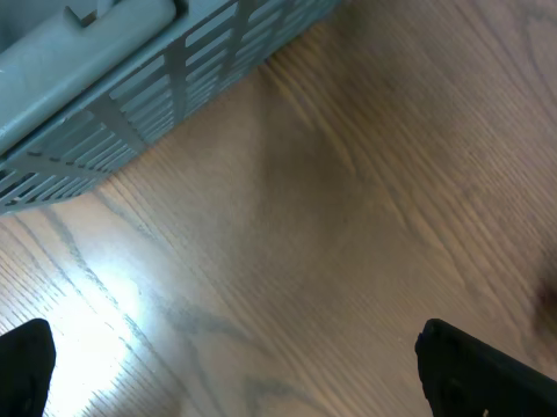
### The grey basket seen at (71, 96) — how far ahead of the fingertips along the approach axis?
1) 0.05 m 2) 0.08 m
1) 0.05 m

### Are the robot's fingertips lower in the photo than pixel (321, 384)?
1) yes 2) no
2) no

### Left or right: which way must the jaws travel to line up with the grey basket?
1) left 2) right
1) left

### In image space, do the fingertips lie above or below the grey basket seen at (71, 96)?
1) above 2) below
2) below

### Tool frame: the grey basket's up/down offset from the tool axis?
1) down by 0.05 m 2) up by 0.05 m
2) up by 0.05 m

